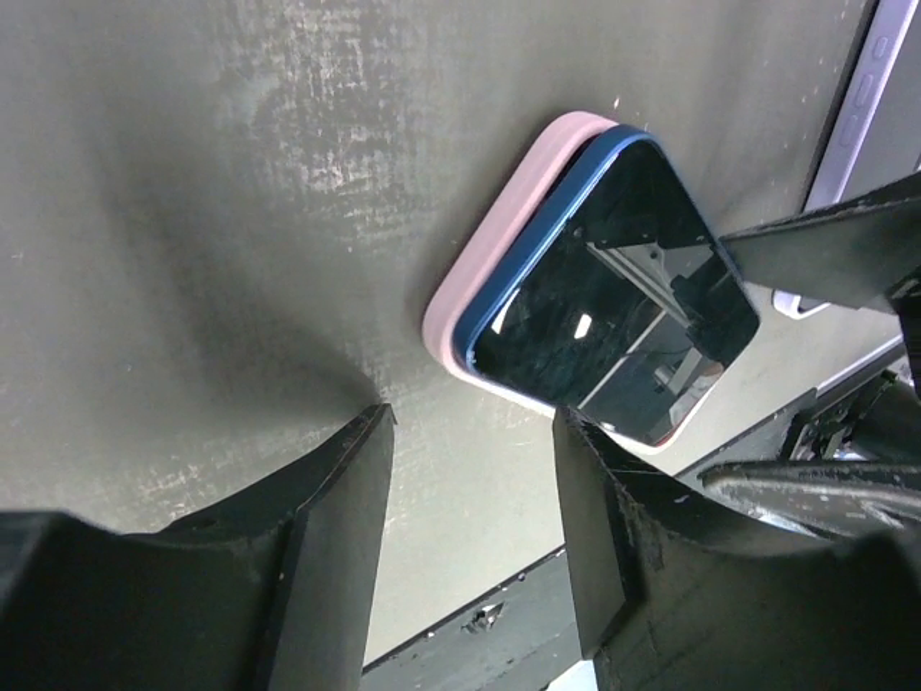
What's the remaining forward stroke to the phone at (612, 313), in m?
0.029 m.

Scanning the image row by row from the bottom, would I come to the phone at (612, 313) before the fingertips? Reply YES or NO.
NO.

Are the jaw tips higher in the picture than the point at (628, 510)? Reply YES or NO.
YES.

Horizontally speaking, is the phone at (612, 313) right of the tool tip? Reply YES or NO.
YES.

